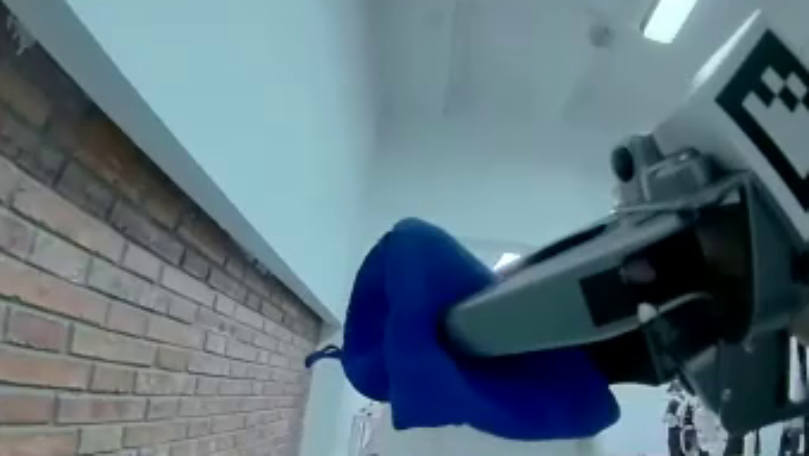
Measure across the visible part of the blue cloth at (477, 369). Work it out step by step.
True size: about 12.5 cm
Endpoints: (356, 283), (574, 438)
Size in pixels = sqrt((574 - 356)^2 + (438 - 283)^2) = 267 px
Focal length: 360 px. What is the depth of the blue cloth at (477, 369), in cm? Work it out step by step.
Depth = focal length * true size / size in pixels = 360 * 12.5 / 267 = 16.9 cm
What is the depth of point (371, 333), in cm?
17.4
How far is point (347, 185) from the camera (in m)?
1.819
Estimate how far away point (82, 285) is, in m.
0.510
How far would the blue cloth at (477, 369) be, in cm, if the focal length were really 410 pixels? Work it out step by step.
Depth = focal length * true size / size in pixels = 410 * 12.5 / 267 = 19.2 cm
